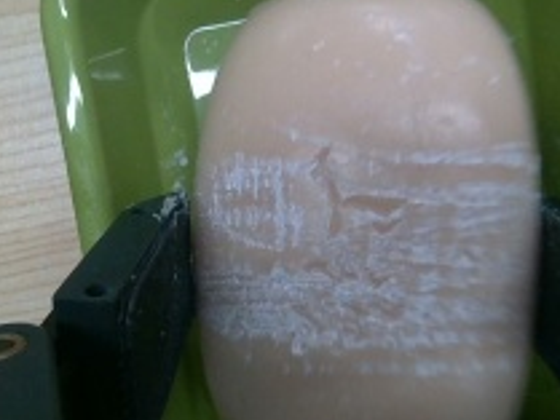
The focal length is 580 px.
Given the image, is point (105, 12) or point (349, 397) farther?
point (105, 12)

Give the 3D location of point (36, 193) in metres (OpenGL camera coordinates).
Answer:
(-0.057, 0.004, -0.137)

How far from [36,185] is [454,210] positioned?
103mm

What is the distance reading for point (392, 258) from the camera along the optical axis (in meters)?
0.071

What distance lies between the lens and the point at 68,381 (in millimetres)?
68

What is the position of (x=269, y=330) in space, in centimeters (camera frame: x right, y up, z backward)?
(-0.1, -1.5, -7.4)

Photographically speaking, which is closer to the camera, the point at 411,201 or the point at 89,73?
the point at 411,201

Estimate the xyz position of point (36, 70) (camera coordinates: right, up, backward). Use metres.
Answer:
(-0.056, 0.032, -0.135)

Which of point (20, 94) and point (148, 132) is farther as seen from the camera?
point (20, 94)

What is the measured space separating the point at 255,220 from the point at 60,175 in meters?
0.080

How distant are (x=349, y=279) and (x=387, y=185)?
12 mm

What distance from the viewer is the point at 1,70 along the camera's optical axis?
137 millimetres

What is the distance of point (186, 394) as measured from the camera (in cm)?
9.8

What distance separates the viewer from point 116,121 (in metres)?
0.099

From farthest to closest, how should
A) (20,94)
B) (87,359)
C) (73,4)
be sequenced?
(20,94) > (73,4) > (87,359)

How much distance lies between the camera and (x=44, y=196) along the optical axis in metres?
0.137

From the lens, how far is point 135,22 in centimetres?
10.8

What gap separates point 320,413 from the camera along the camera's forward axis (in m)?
0.075

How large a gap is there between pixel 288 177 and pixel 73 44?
0.150 ft

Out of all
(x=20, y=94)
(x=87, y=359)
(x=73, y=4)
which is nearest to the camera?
(x=87, y=359)

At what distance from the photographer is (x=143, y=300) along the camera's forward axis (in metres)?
0.070
